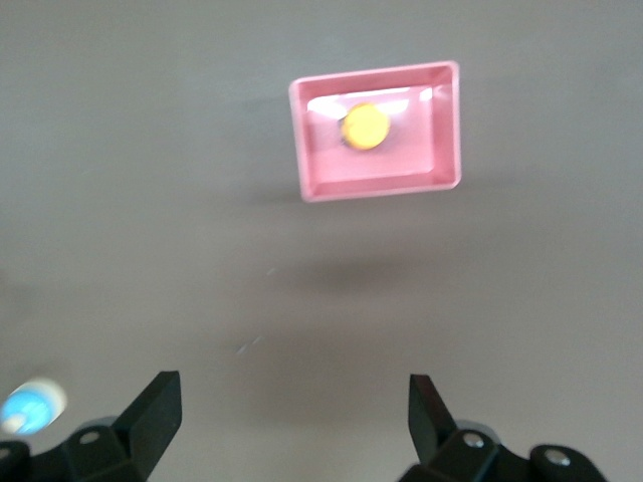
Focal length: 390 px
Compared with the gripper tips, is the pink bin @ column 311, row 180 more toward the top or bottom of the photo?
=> Top
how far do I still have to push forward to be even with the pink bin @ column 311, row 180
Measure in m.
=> 0.257
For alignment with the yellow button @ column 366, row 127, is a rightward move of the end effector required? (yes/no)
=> Yes
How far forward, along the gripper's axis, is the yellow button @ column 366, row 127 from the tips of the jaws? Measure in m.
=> 0.190
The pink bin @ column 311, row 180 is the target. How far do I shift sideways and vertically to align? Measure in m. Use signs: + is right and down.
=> [0.001, -0.096]
